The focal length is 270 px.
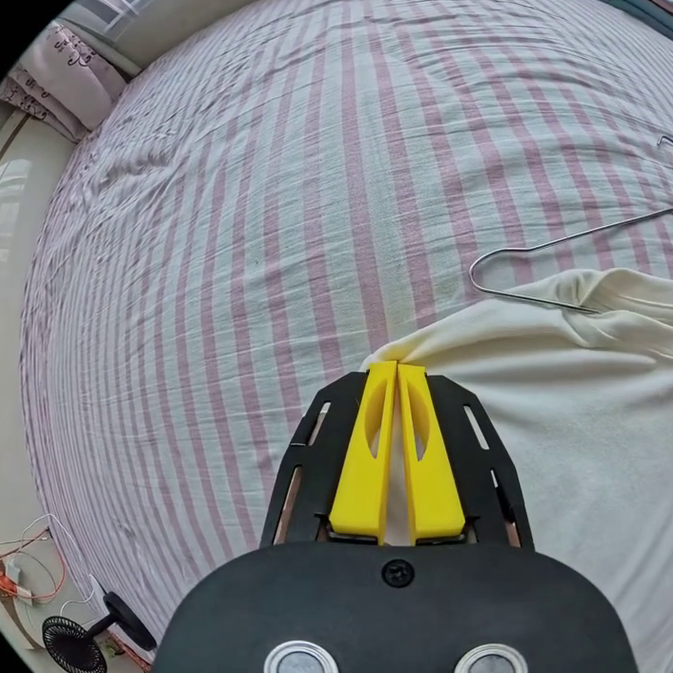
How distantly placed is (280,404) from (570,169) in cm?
33.5

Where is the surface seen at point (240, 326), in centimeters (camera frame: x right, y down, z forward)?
(-8.8, -1.0, 24.2)

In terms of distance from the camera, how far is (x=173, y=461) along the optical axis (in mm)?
261

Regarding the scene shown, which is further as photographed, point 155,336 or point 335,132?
point 155,336

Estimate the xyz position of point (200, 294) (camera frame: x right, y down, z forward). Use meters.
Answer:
(-0.142, -0.045, 0.265)

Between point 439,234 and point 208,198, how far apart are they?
0.877 feet

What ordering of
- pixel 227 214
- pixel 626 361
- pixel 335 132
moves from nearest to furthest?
pixel 626 361
pixel 335 132
pixel 227 214

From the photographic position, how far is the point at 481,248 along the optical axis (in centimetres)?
18.0

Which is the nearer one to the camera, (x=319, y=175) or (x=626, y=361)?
(x=626, y=361)

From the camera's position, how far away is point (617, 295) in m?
0.131

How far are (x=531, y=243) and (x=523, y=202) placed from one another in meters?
0.039

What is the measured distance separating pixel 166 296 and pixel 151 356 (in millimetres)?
72

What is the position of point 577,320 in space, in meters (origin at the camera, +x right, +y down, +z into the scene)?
(0.172, -0.016, 0.143)

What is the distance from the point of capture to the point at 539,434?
14.4 centimetres

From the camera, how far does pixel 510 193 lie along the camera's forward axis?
175 mm

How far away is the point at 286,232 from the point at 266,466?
209mm

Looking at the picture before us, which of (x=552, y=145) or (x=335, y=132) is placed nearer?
(x=552, y=145)

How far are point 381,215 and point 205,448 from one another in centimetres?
27.4

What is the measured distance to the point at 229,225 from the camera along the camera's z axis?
0.865ft

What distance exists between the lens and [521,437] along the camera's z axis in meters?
0.149

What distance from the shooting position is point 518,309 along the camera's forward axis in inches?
6.31

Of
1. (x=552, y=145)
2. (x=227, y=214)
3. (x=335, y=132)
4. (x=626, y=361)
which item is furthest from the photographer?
(x=227, y=214)

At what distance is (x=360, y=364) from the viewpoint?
0.201 meters
